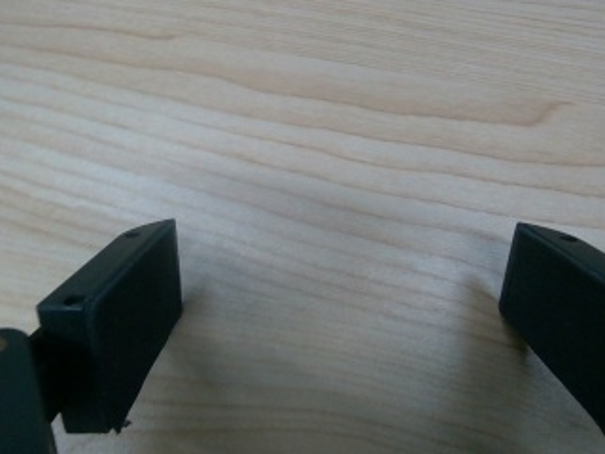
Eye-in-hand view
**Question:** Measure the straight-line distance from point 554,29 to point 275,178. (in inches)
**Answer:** about 4.8 inches

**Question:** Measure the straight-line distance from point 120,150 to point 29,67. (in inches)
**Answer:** about 2.1 inches

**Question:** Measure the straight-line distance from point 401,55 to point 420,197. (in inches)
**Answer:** about 2.3 inches

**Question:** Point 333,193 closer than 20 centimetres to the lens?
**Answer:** yes

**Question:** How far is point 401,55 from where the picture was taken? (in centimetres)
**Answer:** about 14.4 centimetres

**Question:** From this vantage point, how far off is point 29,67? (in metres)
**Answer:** about 0.141 metres

